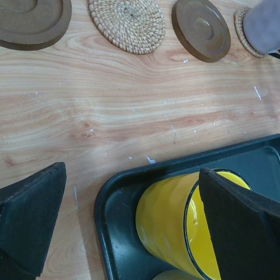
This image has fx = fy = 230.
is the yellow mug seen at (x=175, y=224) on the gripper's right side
Yes
